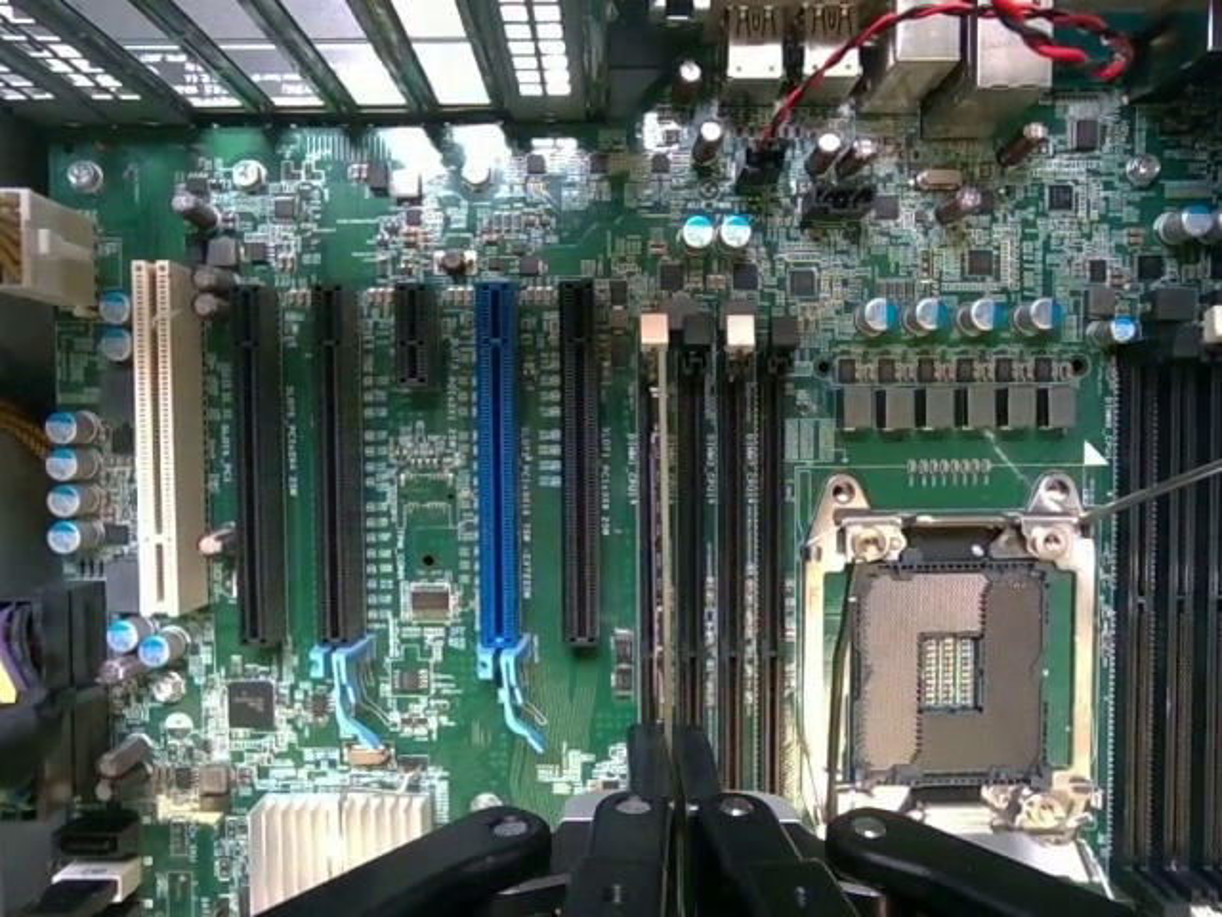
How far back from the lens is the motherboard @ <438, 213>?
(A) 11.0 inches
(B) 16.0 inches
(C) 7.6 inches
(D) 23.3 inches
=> C
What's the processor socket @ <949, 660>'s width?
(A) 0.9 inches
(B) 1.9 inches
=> B
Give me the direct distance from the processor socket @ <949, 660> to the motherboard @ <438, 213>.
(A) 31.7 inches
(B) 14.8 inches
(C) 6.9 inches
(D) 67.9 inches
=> C
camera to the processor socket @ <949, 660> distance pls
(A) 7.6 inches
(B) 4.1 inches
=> A
